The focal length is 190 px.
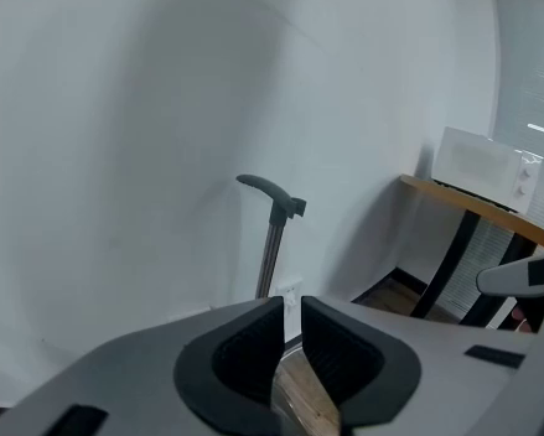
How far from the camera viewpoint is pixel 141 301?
27.5cm

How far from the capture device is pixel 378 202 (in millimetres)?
587

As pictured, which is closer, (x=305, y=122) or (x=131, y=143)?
(x=131, y=143)

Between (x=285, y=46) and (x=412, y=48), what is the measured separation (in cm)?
52.9

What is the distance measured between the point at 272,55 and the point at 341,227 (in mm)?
447

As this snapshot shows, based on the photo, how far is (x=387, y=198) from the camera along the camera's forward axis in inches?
24.35

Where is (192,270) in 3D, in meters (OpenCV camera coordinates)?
(-0.136, 0.090, 0.309)

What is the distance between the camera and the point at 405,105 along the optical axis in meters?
0.455

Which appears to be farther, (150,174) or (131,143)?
(150,174)

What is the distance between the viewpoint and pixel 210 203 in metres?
0.281

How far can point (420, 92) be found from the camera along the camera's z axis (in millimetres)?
477

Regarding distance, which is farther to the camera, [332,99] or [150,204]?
[332,99]

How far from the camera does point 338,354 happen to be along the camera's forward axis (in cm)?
7.3

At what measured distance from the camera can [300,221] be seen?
1.336 feet

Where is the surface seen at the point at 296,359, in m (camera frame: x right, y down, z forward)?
(0.081, 0.549, 0.625)

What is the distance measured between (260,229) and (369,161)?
0.359 metres

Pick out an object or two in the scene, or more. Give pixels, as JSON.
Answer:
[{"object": "handle", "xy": [272, 195]}]

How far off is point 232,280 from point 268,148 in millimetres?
260
